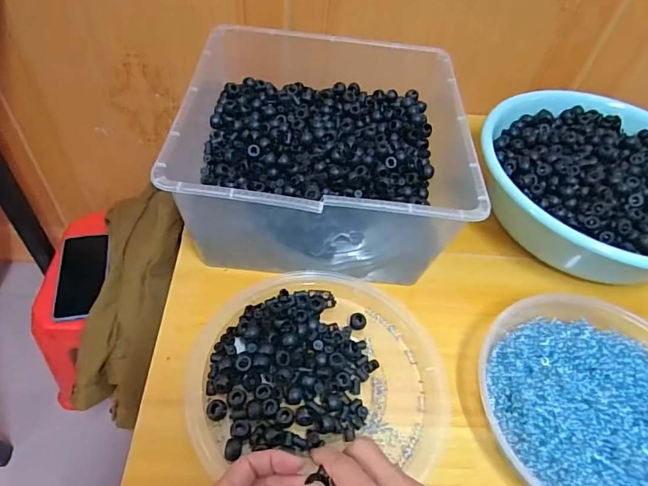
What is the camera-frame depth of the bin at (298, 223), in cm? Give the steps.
Edge pixels: (149, 177), (483, 177)
Actual size across the line of sight: about 40.1 cm
Apparent size = 483 - 149 = 334 px
Focal length: about 460 px
Depth = focal length * actual size / apparent size = 460 * 40.1 / 334 = 55.2 cm
